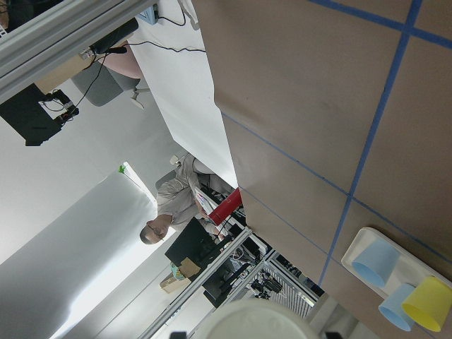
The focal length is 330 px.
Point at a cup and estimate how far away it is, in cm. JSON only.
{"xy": [376, 263], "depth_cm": 66.9}
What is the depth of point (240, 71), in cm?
67.9
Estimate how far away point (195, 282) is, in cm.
144.2
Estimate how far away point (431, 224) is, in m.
0.562
